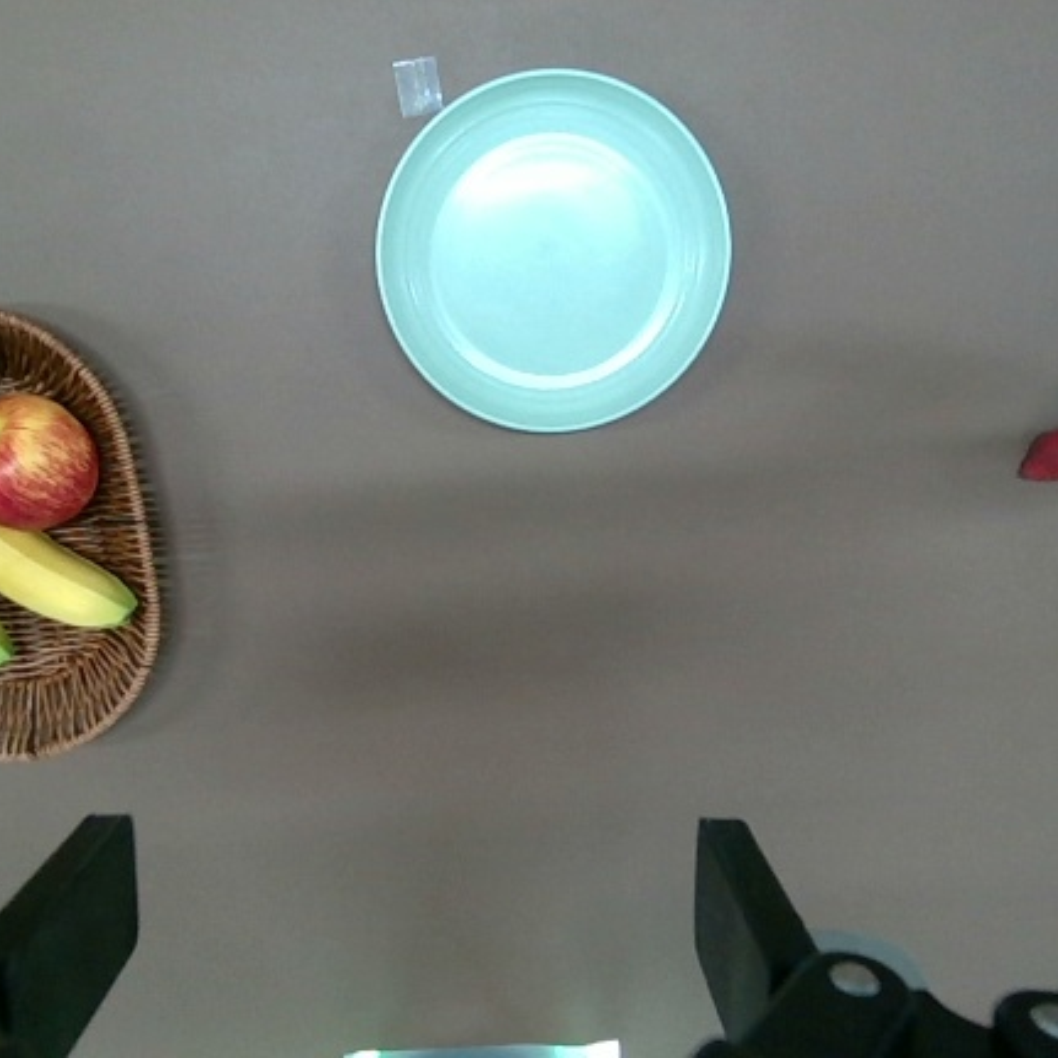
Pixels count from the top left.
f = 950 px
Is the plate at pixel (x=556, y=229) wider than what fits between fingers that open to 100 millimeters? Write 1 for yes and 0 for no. 1
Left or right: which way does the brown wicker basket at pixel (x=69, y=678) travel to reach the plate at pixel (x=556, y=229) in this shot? right
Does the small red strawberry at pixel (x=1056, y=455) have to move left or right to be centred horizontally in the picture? left
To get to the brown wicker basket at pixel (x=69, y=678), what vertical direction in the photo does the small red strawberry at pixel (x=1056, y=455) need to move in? down
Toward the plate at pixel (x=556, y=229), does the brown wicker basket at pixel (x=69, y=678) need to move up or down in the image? up
